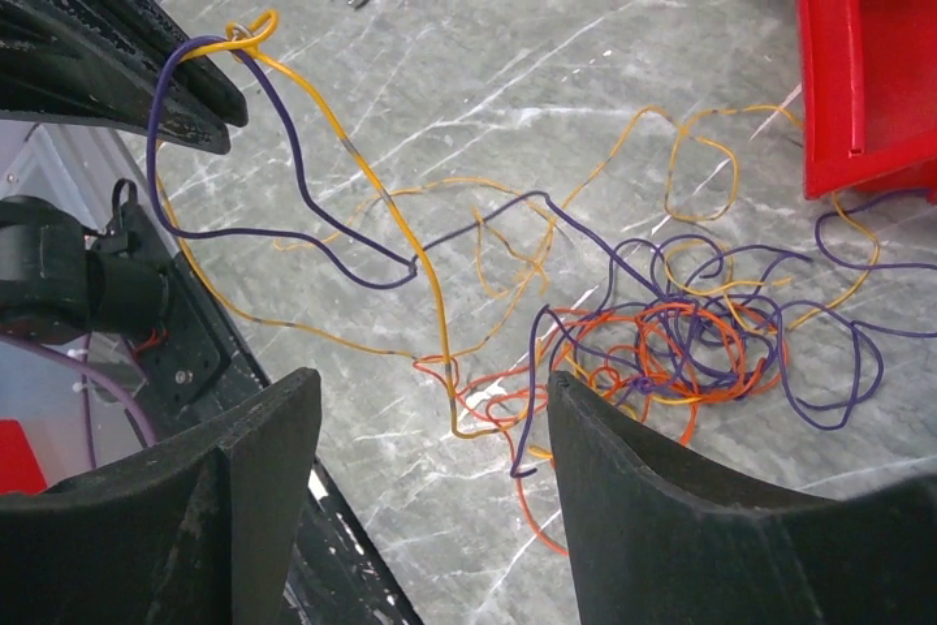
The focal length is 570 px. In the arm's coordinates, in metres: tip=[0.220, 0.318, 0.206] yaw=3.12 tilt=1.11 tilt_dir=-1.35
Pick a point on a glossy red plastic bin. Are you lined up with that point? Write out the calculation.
Glossy red plastic bin: pixel (896, 52)
Spot straight below the gripper: (592, 401)
Error right in the image ≈ 0.159 m
Error up in the image ≈ 0.169 m
Image right, in the arm's axes = (cos(yaw), sin(yaw)) = (cos(3.12), sin(3.12)) = (-1.000, 0.022)
Image up, in the arm's axes = (-sin(yaw), cos(yaw)) = (-0.022, -1.000)
Move = error right × image right + error up × image up = 0.159 × (-1.000, 0.022) + 0.169 × (-0.022, -1.000) = (-0.163, -0.166) m
Goal = tip + move = (0.220, 0.318) + (-0.163, -0.166) = (0.057, 0.152) m
Length of the move = √((-0.163)² + (-0.166)²) = 0.233 m
Lined up (within 0.02 m)? 0.233 ≥ 0.02, so no
